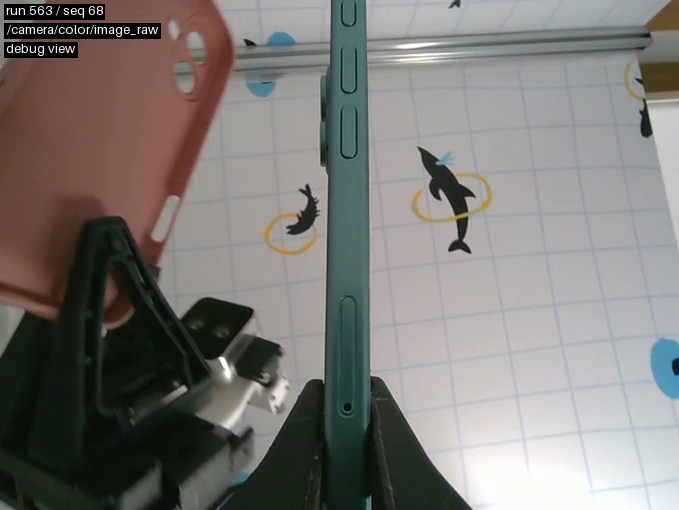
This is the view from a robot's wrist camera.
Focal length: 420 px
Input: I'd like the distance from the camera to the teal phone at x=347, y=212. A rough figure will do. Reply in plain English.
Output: Around 8 cm.
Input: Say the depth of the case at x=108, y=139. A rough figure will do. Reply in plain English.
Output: I'd estimate 14 cm.
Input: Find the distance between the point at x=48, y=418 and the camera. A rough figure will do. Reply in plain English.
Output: Around 13 cm.
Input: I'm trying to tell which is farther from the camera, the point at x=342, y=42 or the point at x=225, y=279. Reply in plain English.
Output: The point at x=225, y=279, it's more distant.
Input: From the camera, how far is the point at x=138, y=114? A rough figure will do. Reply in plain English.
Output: Depth: 16 cm.
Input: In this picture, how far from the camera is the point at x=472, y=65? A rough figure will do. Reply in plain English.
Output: Roughly 72 cm from the viewpoint.
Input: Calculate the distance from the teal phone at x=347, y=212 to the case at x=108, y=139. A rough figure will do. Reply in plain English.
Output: Roughly 11 cm.
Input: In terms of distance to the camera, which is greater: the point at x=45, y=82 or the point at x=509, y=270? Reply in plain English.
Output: The farther one is the point at x=509, y=270.
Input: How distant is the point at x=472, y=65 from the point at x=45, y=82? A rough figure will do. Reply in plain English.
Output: About 73 cm.
